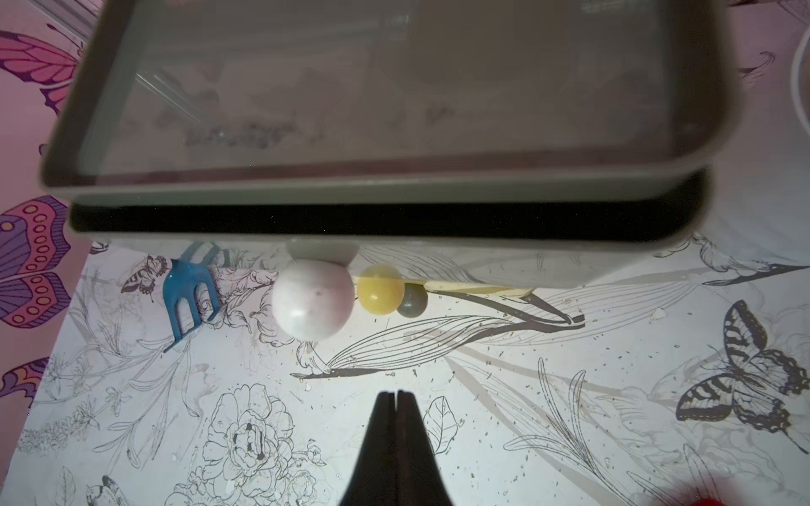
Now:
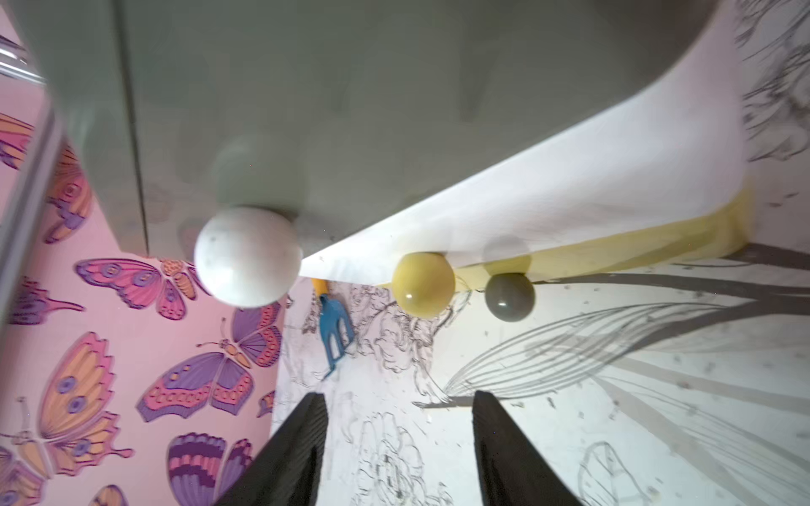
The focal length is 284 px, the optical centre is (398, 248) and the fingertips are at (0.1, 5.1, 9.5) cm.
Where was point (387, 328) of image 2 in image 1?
[269, 303]
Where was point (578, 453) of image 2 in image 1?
[426, 404]
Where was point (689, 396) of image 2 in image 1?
[489, 368]
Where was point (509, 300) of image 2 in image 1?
[413, 303]
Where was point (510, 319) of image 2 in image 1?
[409, 316]
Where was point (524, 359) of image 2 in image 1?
[401, 342]
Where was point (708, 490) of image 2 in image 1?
[487, 417]
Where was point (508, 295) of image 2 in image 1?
[413, 299]
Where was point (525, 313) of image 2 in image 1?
[420, 313]
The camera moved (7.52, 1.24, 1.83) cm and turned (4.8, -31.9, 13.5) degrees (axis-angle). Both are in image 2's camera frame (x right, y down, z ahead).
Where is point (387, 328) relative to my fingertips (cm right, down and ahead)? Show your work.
In image 1: (269, 303)
Lens distortion: small
Without the rotation = (269, 303) rotated by (-4.8, 31.9, -13.5) degrees = (451, 333)
Disparity in x = 451 - 387 = 64 px
Pixels from centre = 451 - 398 = 53 px
Depth = (focal length * move right - pixels from centre * move ahead) / disparity = (284 * 7.52 - 53 * 1.83) / 64 = (2135.68 - 96.99) / 64 = 2038.69 / 64 = 31.9 cm
Right of the camera: about -1.3 cm
Down from the camera: about 8.3 cm
From the fingertips = (right, down, depth) - fingertips = (-1.3, 8.3, 31.9) - (0.1, 5.1, 9.5) = (-1.4, 3.2, 22.4) cm
Would closing now pinch that exact spot? no
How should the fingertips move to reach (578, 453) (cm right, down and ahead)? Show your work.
In image 1: (426, 404)
Lens distortion: small
Without the rotation = (426, 404) rotated by (-4.8, 31.9, -13.5) degrees = (684, 455)
Disparity in x = 684 - 578 = 106 px
Pixels from centre = 684 - 398 = 286 px
Depth = (focal length * move right - pixels from centre * move ahead) / disparity = (284 * 7.52 - 286 * 1.83) / 106 = (2135.68 - 523.38) / 106 = 1612.3 / 106 = 15.2 cm
Right of the camera: about 9.6 cm
Down from the camera: about 10.2 cm
From the fingertips = (right, down, depth) - fingertips = (9.6, 10.2, 15.2) - (0.1, 5.1, 9.5) = (9.5, 5.1, 5.7) cm
Would closing now pinch that exact spot? no
